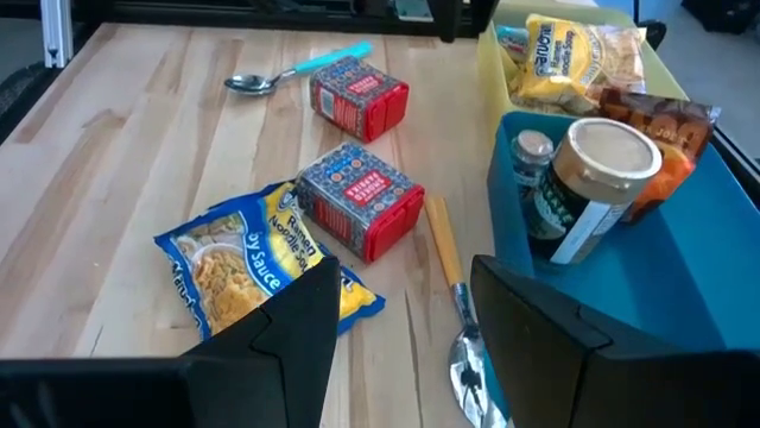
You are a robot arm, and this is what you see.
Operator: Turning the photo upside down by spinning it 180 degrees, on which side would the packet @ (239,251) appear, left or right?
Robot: right
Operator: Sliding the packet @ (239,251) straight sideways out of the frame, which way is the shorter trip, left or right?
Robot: left
